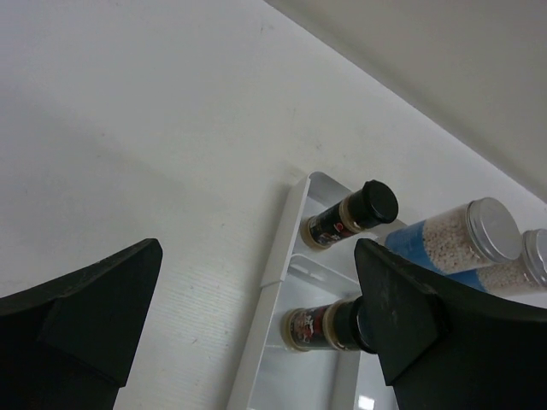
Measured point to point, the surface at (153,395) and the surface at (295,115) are 34.8 centimetres apart.
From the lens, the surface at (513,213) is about 62.4 centimetres away.
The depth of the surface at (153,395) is 25.1 centimetres.
